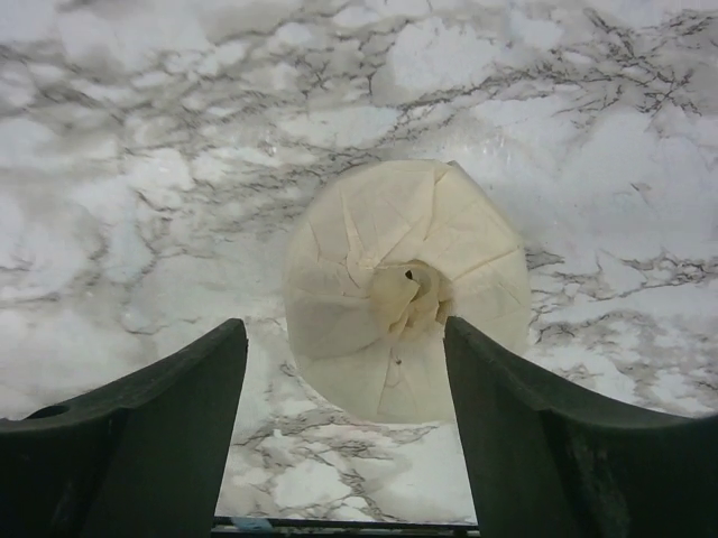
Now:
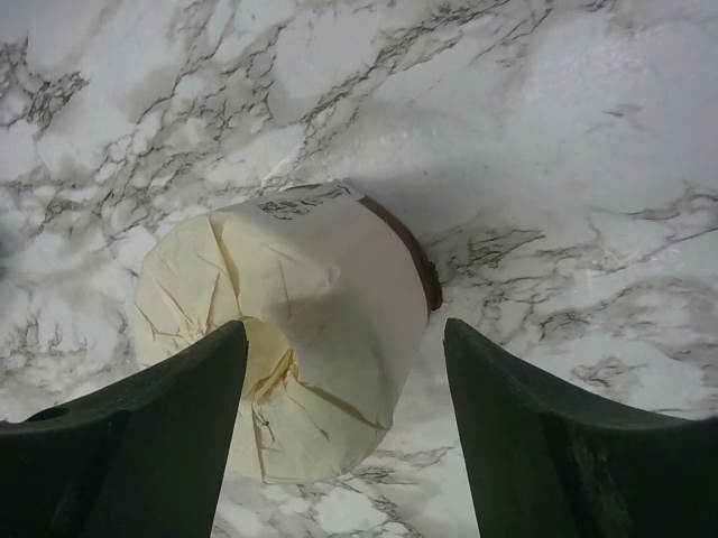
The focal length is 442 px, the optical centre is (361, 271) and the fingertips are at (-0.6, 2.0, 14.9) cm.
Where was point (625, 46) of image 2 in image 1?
[653, 143]
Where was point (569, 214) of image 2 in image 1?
[585, 250]
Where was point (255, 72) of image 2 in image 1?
[369, 48]
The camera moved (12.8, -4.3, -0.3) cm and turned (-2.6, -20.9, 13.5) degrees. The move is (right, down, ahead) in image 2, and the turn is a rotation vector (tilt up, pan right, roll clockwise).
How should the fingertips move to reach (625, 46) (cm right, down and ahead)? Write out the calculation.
Same point in image 1: (653, 143)
Lens distortion: small
Without the rotation = (653, 143) rotated by (2.6, 20.9, -13.5) degrees = (919, -55)
Disparity in x = 919 - 625 = 294 px
Pixels from centre = 919 - 361 = 558 px
Depth = (focal length * move right - pixels from centre * move ahead) / disparity = (442 * 12.8 - 558 * (-0.3)) / 294 = (5657.6 - (-167.4)) / 294 = 5825 / 294 = 19.8 cm
Right of the camera ≈ 12.0 cm
Down from the camera ≈ -10.2 cm
From the fingertips = (right, down, depth) - fingertips = (12.0, -10.2, 19.8) - (-0.6, 2.0, 14.9) = (12.6, -12.2, 4.9) cm
Between the fingers? no
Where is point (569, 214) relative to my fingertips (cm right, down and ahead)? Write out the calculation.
Same point in image 1: (585, 250)
Lens distortion: small
Without the rotation = (585, 250) rotated by (2.6, 20.9, -13.5) degrees = (829, 128)
Disparity in x = 829 - 569 = 260 px
Pixels from centre = 829 - 361 = 468 px
Depth = (focal length * move right - pixels from centre * move ahead) / disparity = (442 * 12.8 - 468 * (-0.3)) / 260 = (5657.6 - (-140.4)) / 260 = 5798 / 260 = 22.3 cm
Right of the camera = (x - centre x) * depth / focal length = (569 - 361) * 22.3 / 442 = 10.5 cm
Down from the camera = (y - centre y) * depth / focal length = (214 - 271) * 22.3 / 442 = -2.9 cm
From the fingertips = (right, down, depth) - fingertips = (10.5, -2.9, 22.3) - (-0.6, 2.0, 14.9) = (11.1, -4.9, 7.4) cm
Between the fingers? no
